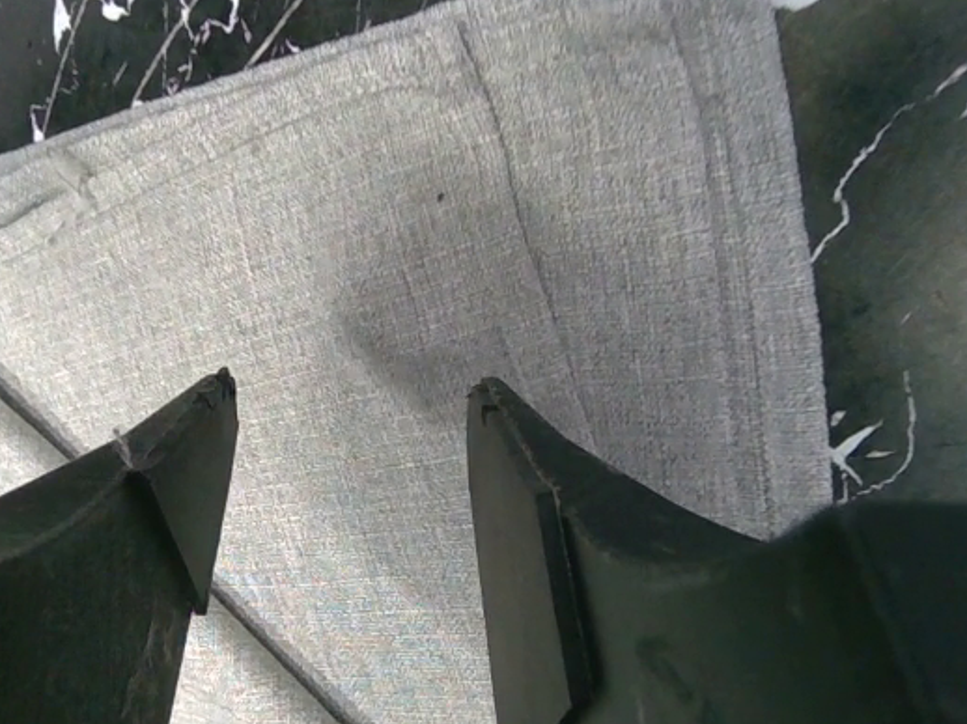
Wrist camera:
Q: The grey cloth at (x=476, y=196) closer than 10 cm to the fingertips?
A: Yep
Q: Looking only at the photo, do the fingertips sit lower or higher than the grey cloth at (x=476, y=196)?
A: Lower
